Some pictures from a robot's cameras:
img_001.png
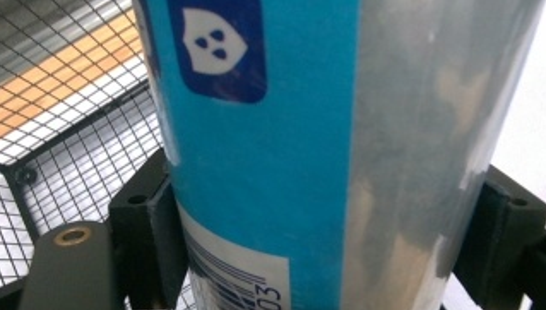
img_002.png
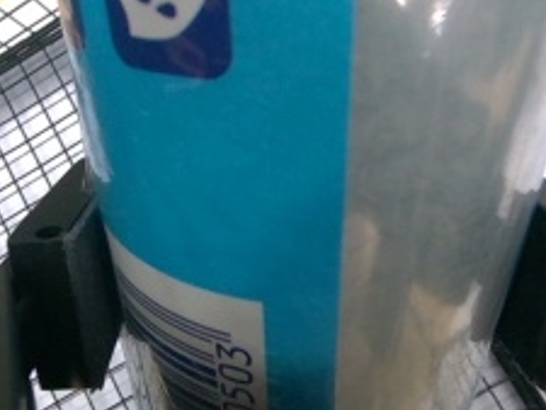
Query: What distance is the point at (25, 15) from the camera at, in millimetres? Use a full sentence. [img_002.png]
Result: Looking through the camera, the point at (25, 15) is about 228 millimeters away.
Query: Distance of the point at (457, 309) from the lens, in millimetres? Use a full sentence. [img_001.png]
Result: Looking through the camera, the point at (457, 309) is about 244 millimeters away.
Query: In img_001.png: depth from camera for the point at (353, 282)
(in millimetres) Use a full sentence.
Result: Relative to the camera, the point at (353, 282) sits at a depth of 64 millimeters.
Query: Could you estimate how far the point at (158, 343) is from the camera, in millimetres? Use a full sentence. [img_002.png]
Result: The point at (158, 343) lies at roughly 74 millimeters from the camera.
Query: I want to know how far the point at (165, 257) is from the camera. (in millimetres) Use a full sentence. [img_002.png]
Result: Judging by eye, the point at (165, 257) is 66 millimeters from the camera.
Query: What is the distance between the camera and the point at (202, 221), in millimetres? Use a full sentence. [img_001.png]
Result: The estimated depth of the point at (202, 221) from the camera is 69 millimeters.
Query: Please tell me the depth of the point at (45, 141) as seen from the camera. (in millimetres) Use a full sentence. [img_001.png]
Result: The picture puts the point at (45, 141) at a depth of 308 millimeters.
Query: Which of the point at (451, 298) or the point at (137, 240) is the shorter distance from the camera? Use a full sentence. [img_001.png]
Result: Comparing how far the point at (451, 298) and the point at (137, 240) are from the camera, the nearer is the point at (137, 240).
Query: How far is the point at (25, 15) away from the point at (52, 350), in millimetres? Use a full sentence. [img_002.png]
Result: The distance from the point at (25, 15) to the point at (52, 350) is 199 millimeters.
